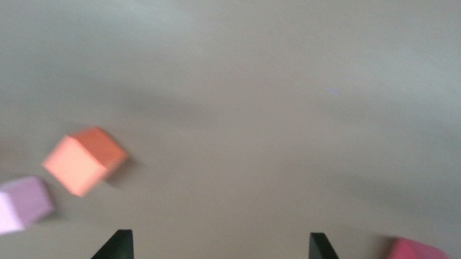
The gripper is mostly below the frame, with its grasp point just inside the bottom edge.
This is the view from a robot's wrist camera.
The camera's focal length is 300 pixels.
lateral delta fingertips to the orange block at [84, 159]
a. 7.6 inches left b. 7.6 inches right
a
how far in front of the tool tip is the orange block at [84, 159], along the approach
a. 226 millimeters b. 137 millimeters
a
